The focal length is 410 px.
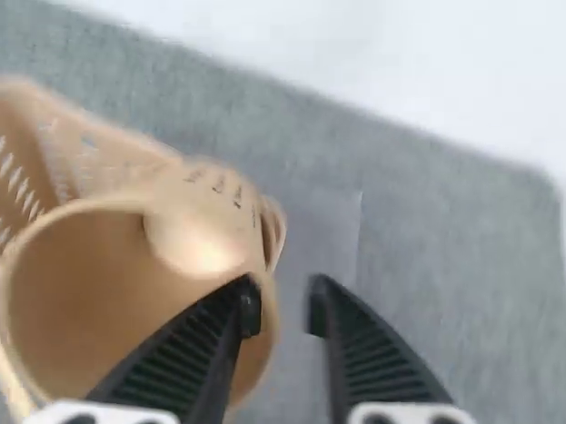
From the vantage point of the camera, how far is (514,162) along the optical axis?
517 mm

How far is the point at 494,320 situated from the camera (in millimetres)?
426

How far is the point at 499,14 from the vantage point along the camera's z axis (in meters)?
0.344

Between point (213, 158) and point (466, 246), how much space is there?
289mm

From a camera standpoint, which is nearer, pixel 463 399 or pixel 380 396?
pixel 380 396

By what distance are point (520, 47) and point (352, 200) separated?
206mm

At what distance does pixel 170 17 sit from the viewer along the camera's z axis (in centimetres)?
38.4

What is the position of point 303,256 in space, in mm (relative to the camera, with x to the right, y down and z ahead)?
(20, 42, 381)

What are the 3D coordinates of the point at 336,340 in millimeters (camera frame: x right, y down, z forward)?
(13, 31, 99)

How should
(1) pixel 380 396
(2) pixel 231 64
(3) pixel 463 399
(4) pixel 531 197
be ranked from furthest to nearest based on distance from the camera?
(4) pixel 531 197, (2) pixel 231 64, (3) pixel 463 399, (1) pixel 380 396

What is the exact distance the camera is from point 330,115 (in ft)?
1.470

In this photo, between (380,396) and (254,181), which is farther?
(254,181)

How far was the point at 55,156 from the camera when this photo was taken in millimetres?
226

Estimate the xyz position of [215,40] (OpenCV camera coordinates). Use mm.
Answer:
(-65, -167, 402)

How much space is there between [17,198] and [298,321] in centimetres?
22.9

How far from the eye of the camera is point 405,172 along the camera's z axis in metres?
0.457

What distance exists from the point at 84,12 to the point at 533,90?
445 mm

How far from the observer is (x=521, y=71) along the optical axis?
1.292ft

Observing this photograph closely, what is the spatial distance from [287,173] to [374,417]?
0.339 metres

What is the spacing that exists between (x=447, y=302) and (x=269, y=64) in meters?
0.305

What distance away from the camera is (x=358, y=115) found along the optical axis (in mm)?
463

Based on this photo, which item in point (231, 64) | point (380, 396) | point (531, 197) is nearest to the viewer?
point (380, 396)

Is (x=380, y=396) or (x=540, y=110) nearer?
(x=380, y=396)
